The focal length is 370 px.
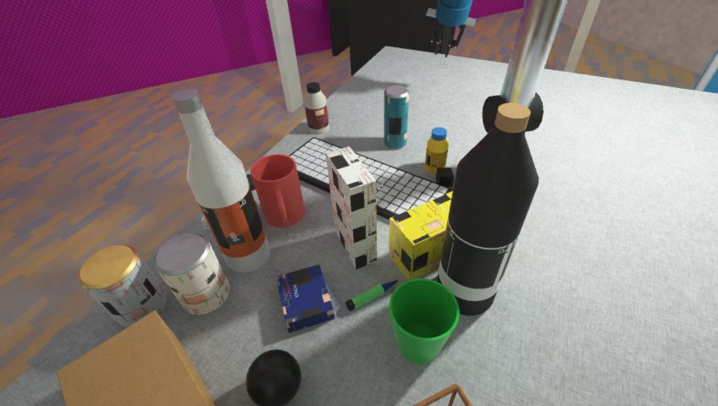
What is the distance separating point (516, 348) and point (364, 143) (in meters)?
0.54

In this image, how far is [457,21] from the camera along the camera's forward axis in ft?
2.76

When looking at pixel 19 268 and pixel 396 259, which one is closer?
pixel 396 259

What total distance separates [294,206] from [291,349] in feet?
0.82

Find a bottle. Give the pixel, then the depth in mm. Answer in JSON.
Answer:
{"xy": [436, 150], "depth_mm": 739}

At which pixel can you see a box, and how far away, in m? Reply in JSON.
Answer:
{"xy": [353, 205], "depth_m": 0.511}

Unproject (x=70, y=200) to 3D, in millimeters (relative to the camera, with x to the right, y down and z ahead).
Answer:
(-1565, -16, 2010)

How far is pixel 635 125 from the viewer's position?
879 mm

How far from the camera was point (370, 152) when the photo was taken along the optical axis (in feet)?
2.77

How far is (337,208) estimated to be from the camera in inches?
23.39

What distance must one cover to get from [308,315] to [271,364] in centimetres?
10.0

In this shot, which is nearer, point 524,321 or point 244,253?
point 524,321

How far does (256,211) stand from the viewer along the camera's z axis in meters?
0.57

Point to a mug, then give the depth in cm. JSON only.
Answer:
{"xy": [278, 189], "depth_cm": 61.8}

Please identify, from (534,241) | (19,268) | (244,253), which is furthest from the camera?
(19,268)

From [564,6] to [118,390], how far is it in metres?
0.75

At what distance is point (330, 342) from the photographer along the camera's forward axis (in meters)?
0.52

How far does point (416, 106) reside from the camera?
3.233ft

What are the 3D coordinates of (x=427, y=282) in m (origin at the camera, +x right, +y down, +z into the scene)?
(0.089, 0.103, 0.482)

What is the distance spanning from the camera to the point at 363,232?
21.92 inches

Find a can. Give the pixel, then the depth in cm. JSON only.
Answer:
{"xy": [193, 273], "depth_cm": 49.8}
